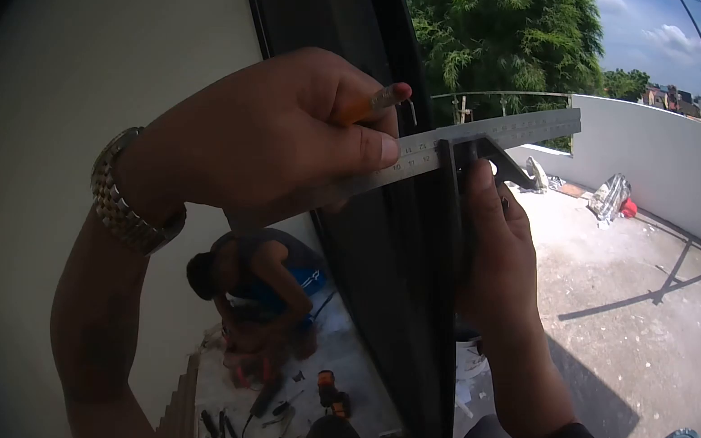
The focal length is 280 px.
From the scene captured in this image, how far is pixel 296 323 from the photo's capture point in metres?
1.268

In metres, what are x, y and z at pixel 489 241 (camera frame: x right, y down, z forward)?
(0.091, 0.014, 0.164)

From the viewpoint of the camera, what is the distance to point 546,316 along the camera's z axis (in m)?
1.162

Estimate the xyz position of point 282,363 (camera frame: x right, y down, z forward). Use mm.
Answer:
(-344, 706, 1205)

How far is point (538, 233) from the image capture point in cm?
175.8

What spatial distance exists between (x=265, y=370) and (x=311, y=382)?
239 millimetres

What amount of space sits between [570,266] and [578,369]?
0.815m

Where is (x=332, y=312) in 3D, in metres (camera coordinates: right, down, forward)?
(-0.109, 0.537, 1.534)

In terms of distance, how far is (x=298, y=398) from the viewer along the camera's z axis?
41.37 inches

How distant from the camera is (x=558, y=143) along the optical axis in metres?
3.634

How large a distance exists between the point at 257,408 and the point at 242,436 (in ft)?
0.545

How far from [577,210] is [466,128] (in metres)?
2.639

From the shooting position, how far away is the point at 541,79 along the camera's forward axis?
3249 mm

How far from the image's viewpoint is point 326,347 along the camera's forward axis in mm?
1314

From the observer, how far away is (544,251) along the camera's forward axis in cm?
160.1

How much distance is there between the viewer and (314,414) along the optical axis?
94.7cm
